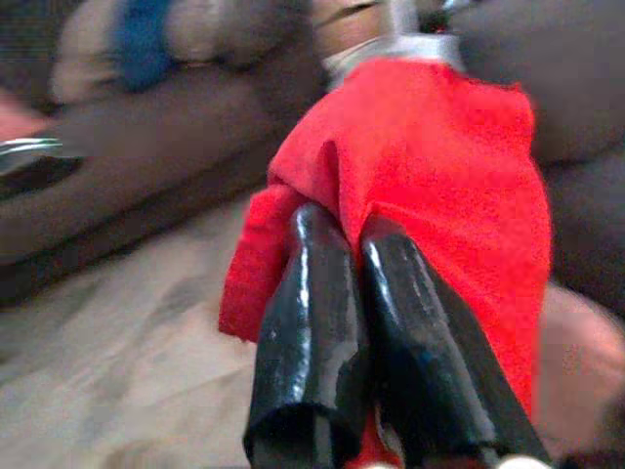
point (367,15) depth (from camera):
111.6 cm
viewer distance to point (410,146):
11.4 cm
depth to point (520,172):
13.4 cm
